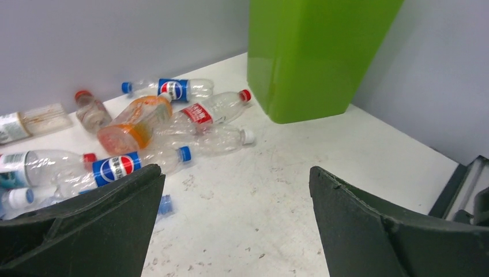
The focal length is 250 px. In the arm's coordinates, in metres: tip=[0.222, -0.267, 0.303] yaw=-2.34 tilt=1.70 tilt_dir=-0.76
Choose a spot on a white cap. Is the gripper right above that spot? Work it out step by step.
White cap: pixel (21, 195)
Going straight down, the gripper lands: below the picture
Gap right in the picture: about -0.332 m
Gap up in the picture: about 0.129 m
Picture right, in the arm's axes = (cos(yaw), sin(yaw)) = (cos(-2.34), sin(-2.34)) = (-0.696, -0.718)
Picture up, in the arm's axes = (-sin(yaw), cos(yaw)) = (0.718, -0.696)
Move = gap right * picture right + gap up * picture up = -0.332 * (-0.696, -0.718) + 0.129 * (0.718, -0.696) = (0.324, 0.149) m
Goal = tip + move = (0.222, -0.267) + (0.324, 0.149) = (0.546, -0.118) m
Length of the move = sqrt(0.324^2 + 0.149^2) = 0.357 m
Lined up (within 0.02 m)? 0.357 >= 0.02, so no
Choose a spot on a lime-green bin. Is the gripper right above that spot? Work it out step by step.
Lime-green bin: pixel (316, 37)
Going straight down, the gripper lands: below the picture
Gap right in the picture: about 0.148 m
Gap up in the picture: about 0.386 m
Picture right, in the arm's axes = (cos(yaw), sin(yaw)) = (cos(-2.34), sin(-2.34)) = (-0.696, -0.718)
Picture up, in the arm's axes = (-sin(yaw), cos(yaw)) = (0.718, -0.696)
Move = gap right * picture right + gap up * picture up = 0.148 * (-0.696, -0.718) + 0.386 * (0.718, -0.696) = (0.174, -0.375) m
Goal = tip + move = (0.222, -0.267) + (0.174, -0.375) = (0.396, -0.642) m
Length of the move = sqrt(0.174^2 + (-0.375)^2) = 0.413 m
Lined up (within 0.02 m)? 0.413 >= 0.02, so no
